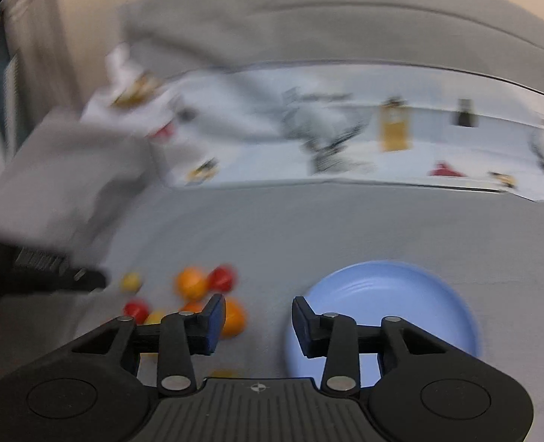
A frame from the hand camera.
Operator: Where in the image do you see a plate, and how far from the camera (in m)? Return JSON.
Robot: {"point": [412, 288], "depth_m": 0.291}
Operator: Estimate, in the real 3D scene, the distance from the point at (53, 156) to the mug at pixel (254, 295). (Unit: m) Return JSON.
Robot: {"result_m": null}
